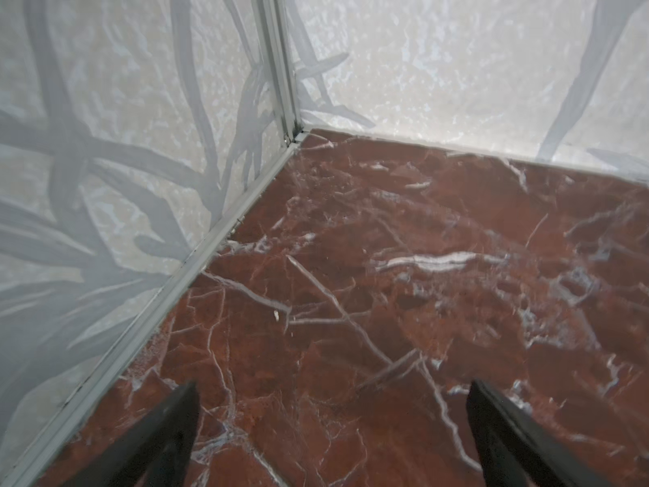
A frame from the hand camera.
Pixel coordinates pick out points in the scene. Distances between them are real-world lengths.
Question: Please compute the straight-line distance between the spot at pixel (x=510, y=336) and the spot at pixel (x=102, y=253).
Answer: 37.5 cm or so.

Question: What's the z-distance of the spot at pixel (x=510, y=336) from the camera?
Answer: Depth: 21.7 cm.

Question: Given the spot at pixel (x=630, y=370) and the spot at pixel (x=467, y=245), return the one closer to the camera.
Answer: The spot at pixel (x=630, y=370) is closer.

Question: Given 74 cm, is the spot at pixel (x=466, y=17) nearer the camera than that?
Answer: Yes.

